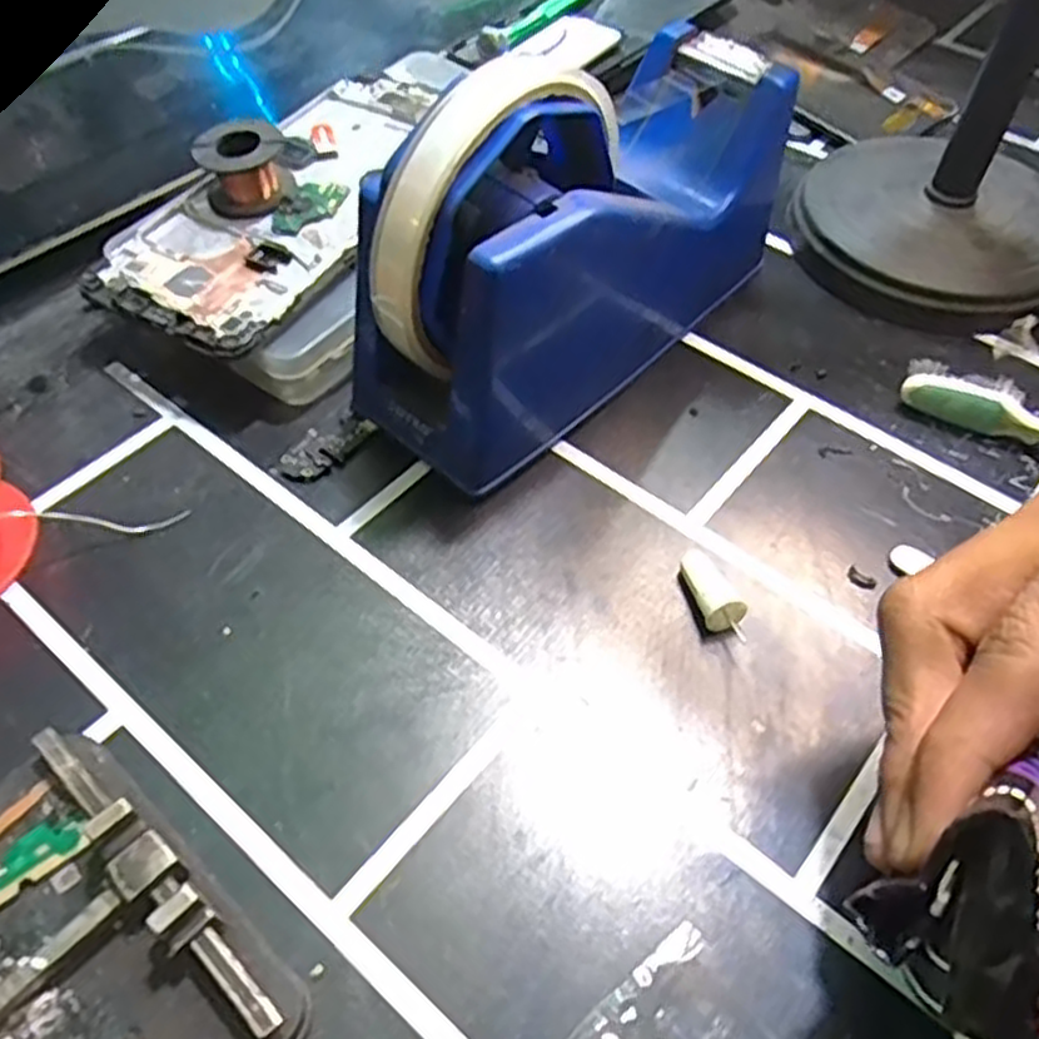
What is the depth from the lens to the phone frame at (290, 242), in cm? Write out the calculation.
Edge pixels: (112, 310), (440, 85)
Physical size across the view ≈ 14.1 cm
Size in pixels = √((440 − 112)² + (310 − 85)²) = 398 px
Focal length ≈ 860 px
Distance from the camera = focal length × physical size / size in pixels = 860 × 14.1 / 398 = 30.5 cm
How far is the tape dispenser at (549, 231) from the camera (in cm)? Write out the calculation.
Edge pixels: (373, 423), (781, 64)
Physical size across the view ≈ 16.5 cm
Size in pixels = √((781 − 373)² + (423 − 64)²) = 543 px
Distance from the camera = focal length × physical size / size in pixels = 860 × 16.5 / 543 = 26.1 cm
